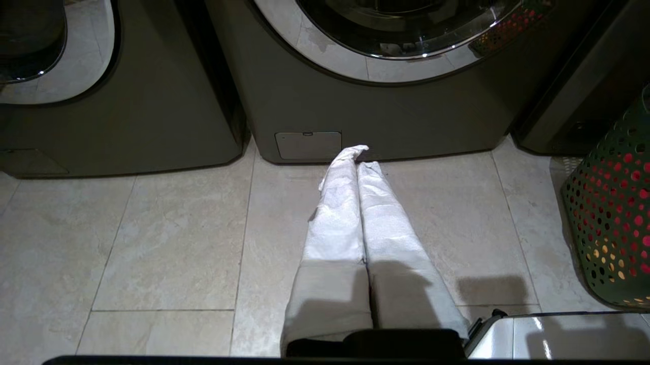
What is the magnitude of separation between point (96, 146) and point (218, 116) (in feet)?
1.055

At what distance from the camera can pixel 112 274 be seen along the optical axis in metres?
0.797

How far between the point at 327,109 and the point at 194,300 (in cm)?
53.3

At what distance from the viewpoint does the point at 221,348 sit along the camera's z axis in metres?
0.704

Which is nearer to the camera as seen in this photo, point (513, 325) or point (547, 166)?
point (513, 325)

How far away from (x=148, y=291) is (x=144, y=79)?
48.1 centimetres

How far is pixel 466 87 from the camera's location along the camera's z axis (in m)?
0.703

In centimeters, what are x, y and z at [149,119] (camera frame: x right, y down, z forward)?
(-40.1, -14.8, 75.2)

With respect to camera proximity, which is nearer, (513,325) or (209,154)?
(513,325)

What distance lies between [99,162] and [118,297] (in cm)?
35.7

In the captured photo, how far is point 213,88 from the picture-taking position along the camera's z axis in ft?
2.381

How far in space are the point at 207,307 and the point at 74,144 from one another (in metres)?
0.517

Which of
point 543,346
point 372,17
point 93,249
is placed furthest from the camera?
point 93,249

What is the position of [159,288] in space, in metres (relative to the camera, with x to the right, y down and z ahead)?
(-0.392, 0.246, 0.775)

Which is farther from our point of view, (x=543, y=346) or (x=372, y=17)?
(x=372, y=17)

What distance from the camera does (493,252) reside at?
30.95 inches

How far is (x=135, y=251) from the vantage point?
824mm

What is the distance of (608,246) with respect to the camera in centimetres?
66.2

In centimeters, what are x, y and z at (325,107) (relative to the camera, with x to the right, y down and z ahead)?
(0.0, -17.0, 73.2)

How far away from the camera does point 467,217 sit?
0.836 meters

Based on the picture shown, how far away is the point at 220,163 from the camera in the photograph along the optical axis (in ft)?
3.012

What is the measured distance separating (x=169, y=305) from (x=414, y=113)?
716mm

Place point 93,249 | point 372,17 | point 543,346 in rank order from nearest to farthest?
1. point 543,346
2. point 372,17
3. point 93,249
